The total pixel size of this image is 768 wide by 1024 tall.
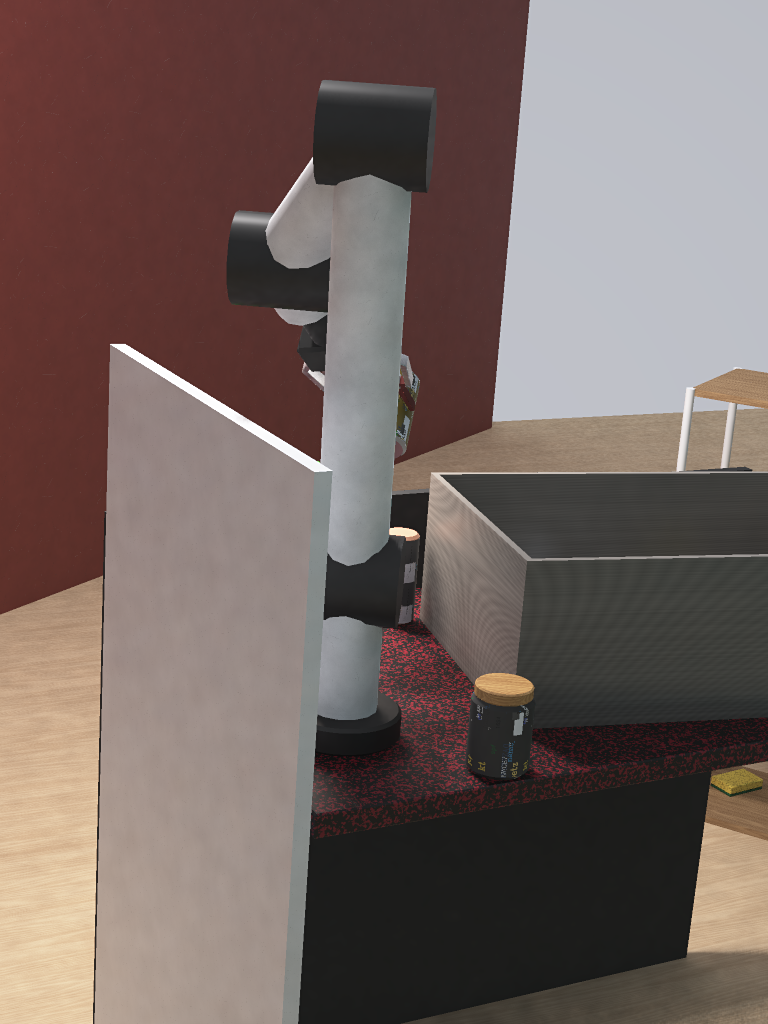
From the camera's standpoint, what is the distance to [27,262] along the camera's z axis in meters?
4.452

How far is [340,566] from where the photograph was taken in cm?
190.5

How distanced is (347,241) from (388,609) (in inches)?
16.74

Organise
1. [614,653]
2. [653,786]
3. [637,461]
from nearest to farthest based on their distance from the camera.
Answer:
[614,653]
[653,786]
[637,461]

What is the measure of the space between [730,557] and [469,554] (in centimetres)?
34.5

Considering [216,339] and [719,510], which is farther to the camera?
[216,339]

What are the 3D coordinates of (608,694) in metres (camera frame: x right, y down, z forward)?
(0.281, 0.228, 2.079)

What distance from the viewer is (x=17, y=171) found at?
4349mm

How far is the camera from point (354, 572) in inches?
74.89

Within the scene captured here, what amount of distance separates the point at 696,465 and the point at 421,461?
1.169 meters

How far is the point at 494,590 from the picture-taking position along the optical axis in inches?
83.03

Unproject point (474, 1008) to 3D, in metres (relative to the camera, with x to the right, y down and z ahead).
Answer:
(0.159, 0.874, 2.926)

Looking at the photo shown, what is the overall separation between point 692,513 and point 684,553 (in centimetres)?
6.3

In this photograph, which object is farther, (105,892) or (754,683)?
(105,892)

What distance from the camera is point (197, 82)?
4945 millimetres

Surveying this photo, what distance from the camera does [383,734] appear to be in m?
1.957

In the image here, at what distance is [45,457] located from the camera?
4.676m
